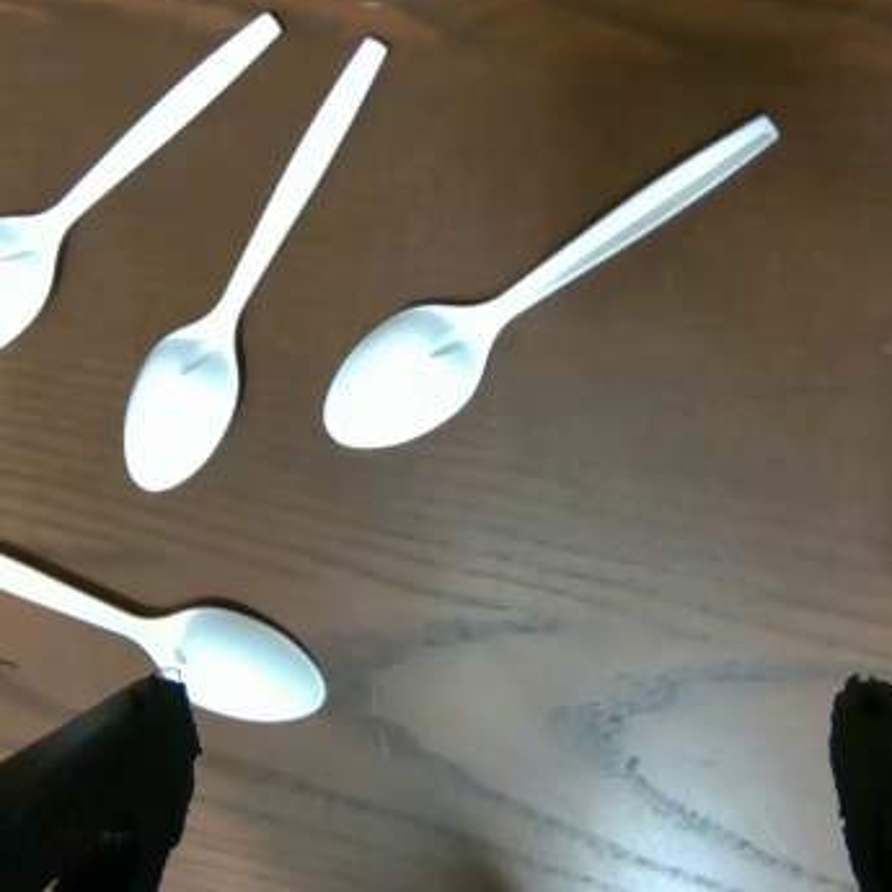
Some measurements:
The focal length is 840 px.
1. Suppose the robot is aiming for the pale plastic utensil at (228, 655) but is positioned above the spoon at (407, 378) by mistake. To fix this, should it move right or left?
left
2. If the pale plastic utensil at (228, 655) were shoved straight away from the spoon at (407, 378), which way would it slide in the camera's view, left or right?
left
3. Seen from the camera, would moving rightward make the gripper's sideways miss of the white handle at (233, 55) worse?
yes
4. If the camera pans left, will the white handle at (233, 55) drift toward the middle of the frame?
yes
